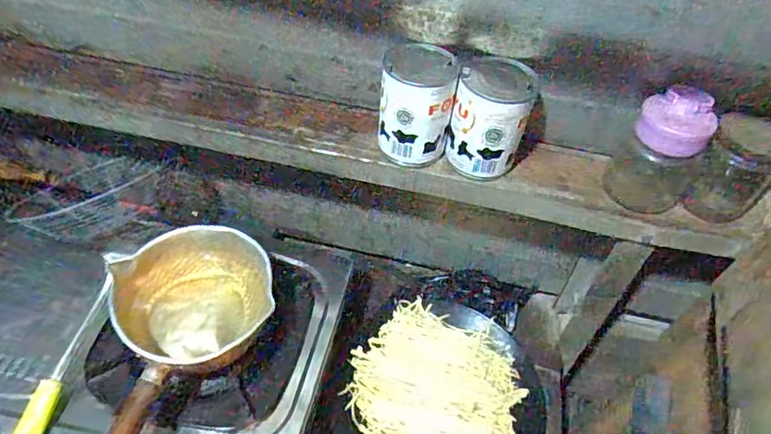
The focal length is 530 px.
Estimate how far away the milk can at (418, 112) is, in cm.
53.6
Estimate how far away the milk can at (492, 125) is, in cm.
52.9
